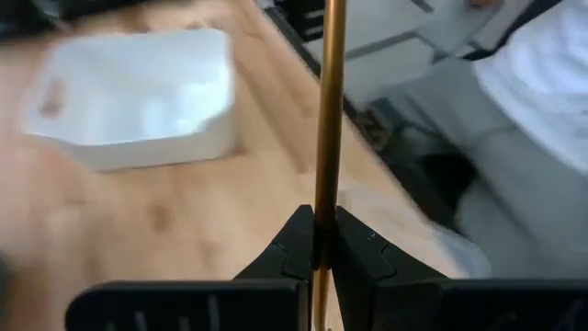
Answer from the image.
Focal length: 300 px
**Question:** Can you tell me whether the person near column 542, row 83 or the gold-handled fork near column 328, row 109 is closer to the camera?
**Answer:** the gold-handled fork

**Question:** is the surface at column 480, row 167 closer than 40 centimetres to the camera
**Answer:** no

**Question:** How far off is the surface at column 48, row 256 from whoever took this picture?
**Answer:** 29 centimetres

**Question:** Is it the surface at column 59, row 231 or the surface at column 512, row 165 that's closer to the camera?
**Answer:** the surface at column 59, row 231

